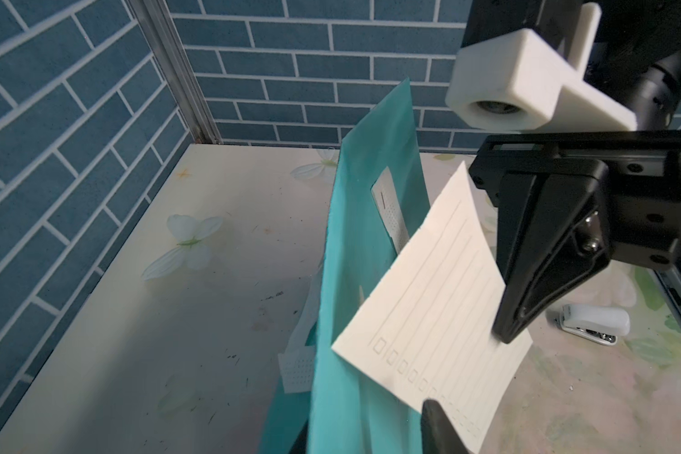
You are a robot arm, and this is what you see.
1. Between the white stapler near (596, 323) and the narrow cream-white lined paper receipt near (418, 340), how far is it in millimetres?
311 mm
2. How wide does the white stapler measure in millimetres?
39 mm
